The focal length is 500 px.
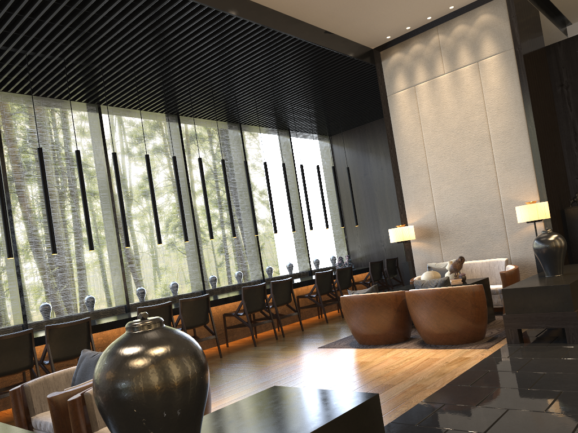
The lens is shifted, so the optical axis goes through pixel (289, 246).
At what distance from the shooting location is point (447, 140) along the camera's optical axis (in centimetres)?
723

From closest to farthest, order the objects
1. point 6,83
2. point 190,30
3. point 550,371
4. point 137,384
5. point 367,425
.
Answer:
point 137,384 → point 367,425 → point 550,371 → point 190,30 → point 6,83

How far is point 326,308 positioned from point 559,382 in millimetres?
6116

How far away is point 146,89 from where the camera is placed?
7.46 m

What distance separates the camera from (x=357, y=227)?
39.2 feet

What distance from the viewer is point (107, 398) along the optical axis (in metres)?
1.25

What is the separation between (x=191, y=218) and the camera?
8865mm

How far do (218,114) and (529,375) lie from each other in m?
7.19

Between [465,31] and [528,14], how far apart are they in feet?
2.90

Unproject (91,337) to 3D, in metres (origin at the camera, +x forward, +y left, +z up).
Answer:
(5.20, 2.06, -0.95)

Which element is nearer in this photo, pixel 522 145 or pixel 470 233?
pixel 522 145

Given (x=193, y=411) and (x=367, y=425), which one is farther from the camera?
(x=367, y=425)

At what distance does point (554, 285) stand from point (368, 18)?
173 inches

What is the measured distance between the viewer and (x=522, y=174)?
659cm

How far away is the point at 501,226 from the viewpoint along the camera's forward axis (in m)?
6.83

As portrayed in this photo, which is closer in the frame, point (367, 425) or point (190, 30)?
point (367, 425)

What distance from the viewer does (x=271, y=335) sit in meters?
7.56

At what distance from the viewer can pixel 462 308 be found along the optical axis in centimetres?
482

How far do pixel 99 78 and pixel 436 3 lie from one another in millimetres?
4700

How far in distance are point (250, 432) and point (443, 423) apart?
1.63 meters

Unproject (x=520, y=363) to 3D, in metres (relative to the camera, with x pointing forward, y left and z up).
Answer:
(3.95, -1.83, -0.93)

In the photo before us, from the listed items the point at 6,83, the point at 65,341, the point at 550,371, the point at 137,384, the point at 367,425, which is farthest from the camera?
the point at 6,83

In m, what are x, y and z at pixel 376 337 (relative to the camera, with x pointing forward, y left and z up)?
(5.51, -0.96, -1.01)
